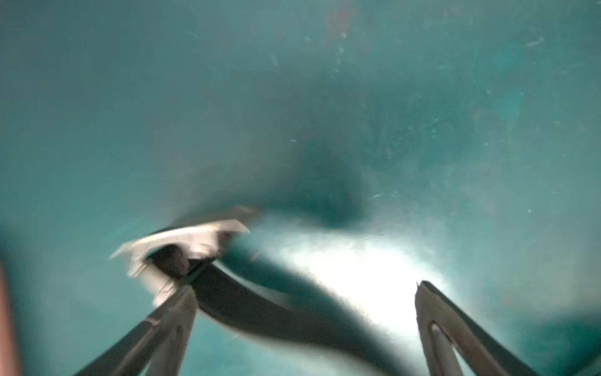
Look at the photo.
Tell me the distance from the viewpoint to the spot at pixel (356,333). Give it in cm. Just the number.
14.2
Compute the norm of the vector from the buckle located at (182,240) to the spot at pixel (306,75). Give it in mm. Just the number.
128
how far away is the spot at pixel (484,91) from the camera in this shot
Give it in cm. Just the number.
11.9
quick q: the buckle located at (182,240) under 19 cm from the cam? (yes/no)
yes
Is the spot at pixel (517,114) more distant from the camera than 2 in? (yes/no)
yes
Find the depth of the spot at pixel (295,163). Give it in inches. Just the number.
5.2
